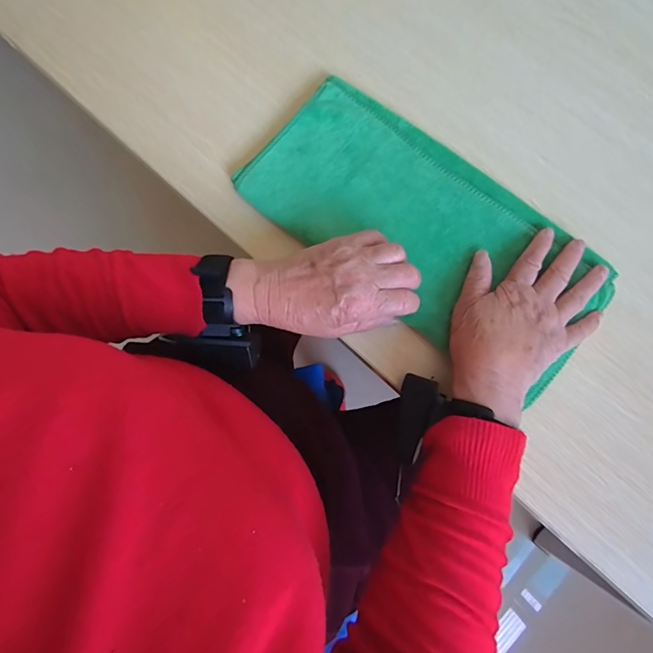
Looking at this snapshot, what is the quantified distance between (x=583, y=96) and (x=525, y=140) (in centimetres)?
7.7

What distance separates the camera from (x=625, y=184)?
40.6cm

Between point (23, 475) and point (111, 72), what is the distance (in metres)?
0.450

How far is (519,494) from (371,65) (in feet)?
1.411

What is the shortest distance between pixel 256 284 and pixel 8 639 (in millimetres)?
241

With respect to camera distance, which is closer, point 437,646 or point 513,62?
point 437,646

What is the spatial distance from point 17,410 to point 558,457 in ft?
1.250

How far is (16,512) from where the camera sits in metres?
0.150

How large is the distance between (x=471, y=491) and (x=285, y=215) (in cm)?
27.5

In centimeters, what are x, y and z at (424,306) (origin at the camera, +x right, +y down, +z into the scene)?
(8.6, -1.7, 35.8)

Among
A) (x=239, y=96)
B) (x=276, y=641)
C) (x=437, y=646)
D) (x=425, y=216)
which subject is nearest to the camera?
(x=276, y=641)

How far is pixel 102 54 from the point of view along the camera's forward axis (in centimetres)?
44.4

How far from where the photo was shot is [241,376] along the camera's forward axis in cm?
36.6

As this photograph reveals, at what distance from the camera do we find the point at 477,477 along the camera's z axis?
27.0 cm

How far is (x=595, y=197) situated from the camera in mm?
405

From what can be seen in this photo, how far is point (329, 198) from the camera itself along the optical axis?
37.9 centimetres

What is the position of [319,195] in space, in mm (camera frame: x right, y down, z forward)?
(-7, -123, 380)

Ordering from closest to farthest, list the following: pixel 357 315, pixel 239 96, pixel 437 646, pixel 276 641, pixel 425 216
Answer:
pixel 276 641
pixel 437 646
pixel 357 315
pixel 425 216
pixel 239 96

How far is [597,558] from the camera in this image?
335 mm

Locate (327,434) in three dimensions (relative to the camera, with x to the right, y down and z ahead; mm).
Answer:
(1, 116, 434)

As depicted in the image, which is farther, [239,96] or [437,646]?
[239,96]

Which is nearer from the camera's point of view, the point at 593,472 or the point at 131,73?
the point at 593,472

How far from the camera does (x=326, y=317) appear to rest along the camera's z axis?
1.039 ft
